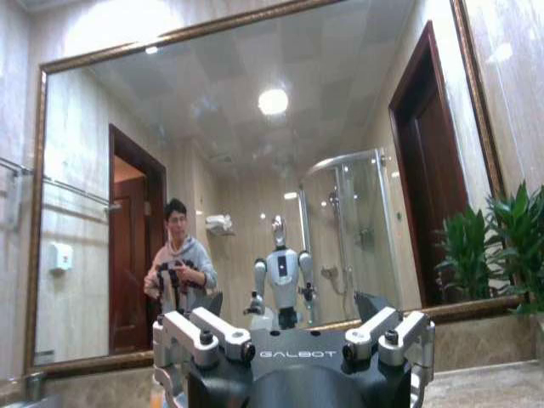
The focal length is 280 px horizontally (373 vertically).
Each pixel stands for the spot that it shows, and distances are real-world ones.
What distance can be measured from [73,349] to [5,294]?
38.4cm

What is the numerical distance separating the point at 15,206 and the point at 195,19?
1085 millimetres

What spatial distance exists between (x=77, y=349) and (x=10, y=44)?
3.932 feet

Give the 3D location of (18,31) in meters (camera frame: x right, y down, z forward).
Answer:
(-1.299, -0.662, 1.389)

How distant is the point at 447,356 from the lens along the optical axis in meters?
0.912

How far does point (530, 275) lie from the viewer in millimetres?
767

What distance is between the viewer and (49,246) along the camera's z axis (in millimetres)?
1352

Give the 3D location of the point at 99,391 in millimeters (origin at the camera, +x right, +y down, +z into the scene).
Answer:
(-713, 560, 1107)

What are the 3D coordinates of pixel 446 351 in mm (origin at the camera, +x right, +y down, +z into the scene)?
(567, 359, 909)

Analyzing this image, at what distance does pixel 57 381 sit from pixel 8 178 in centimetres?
73.4

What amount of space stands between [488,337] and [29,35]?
2.265 meters

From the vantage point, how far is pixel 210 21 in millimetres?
1296

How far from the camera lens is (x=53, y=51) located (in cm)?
141.1

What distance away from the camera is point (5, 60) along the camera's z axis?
1.313m

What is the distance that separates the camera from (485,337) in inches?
33.75

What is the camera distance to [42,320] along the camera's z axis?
1.284 meters

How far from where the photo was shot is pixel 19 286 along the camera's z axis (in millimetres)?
1269
